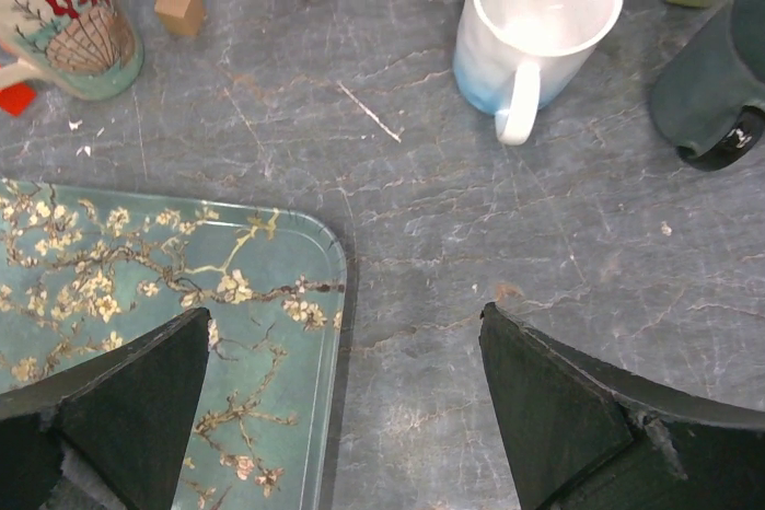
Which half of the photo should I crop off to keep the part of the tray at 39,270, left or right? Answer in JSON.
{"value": "right"}
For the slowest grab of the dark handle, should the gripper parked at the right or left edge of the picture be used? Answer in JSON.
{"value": "left"}
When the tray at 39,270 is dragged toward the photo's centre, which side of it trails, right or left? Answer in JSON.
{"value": "left"}
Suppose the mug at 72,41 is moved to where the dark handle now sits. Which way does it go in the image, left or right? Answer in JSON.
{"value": "right"}
